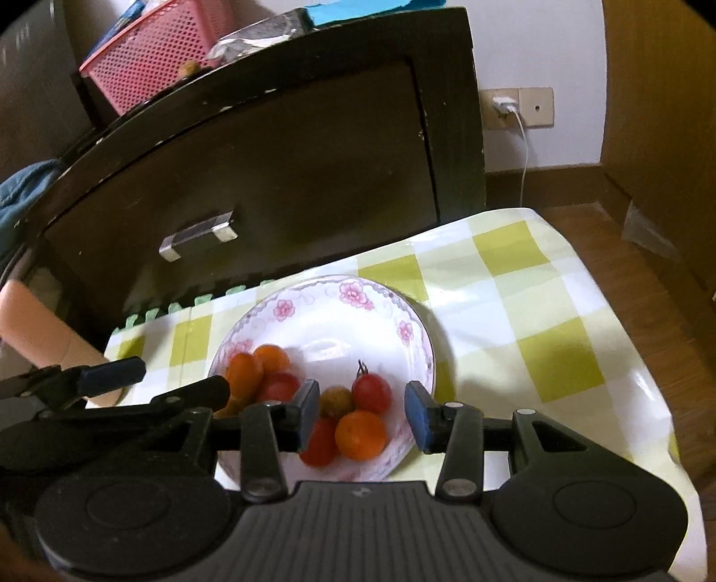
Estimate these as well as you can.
The point at column 412, row 442 sits 18.4 centimeters from the camera.
The z-distance from the camera to the orange at column 360, row 435 is 19.6 centimeters.
The distance between the camera and the desk at column 537, row 323 comes out to 23.3 centimeters.
The orange at column 360, row 435 lies at a distance from the flowered bowl at column 394, row 309 of about 9.9 centimeters.
Along the optical axis, the point at column 333, row 256 is offset behind the flowered bowl at column 394, row 309 by 8.3 centimeters.
The point at column 487, row 143 is at a depth of 61.5 centimeters.
Measured from the camera, the point at column 355, row 26 is 16.5 centimeters away.
Between the point at column 560, row 544 and the point at column 599, row 190, the one that lies farther from the camera is the point at column 599, row 190.
